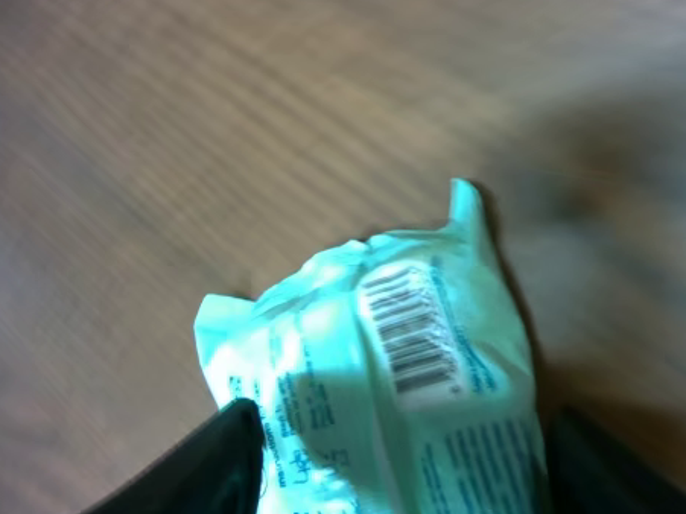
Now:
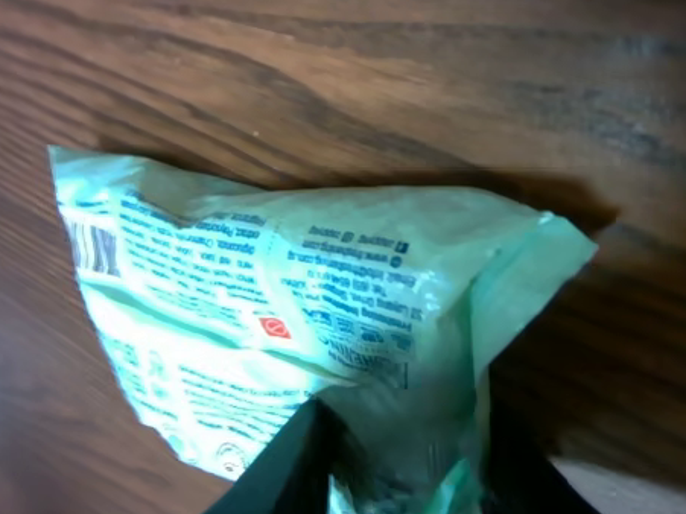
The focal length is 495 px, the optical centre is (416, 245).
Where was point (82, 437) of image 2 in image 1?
[31, 468]
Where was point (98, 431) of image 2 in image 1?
[63, 466]
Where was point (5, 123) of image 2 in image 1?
[141, 125]
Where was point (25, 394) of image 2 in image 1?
out of view
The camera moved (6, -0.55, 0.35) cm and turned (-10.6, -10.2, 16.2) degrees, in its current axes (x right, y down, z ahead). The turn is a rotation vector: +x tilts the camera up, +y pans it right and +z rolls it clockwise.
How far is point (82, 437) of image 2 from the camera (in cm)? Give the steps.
In image 1: (31, 468)
Lens distortion: small
Corrected for the turn = (31, 468) rotated by (10.6, 10.2, -16.2) degrees = (227, 420)
Parallax in x = 227 - 82 = 145 px
Pixels from centre = 227 - 416 = -189 px
Depth = (focal length × move right - pixels from centre × move ahead) / parallax = (495 × 6 - (-189) × 0.35) / 145 = (2970 - (-66.15)) / 145 = 3036.15 / 145 = 20.9 cm
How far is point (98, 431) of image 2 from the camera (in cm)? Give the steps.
In image 1: (63, 466)
Lens distortion: small
Corrected for the turn = (63, 466) rotated by (10.6, 10.2, -16.2) degrees = (250, 413)
Parallax in x = 250 - 98 = 152 px
Pixels from centre = 250 - 416 = -166 px
Depth = (focal length × move right - pixels from centre × move ahead) / parallax = (495 × 6 - (-166) × 0.35) / 152 = (2970 - (-58.1)) / 152 = 3028.1 / 152 = 19.9 cm
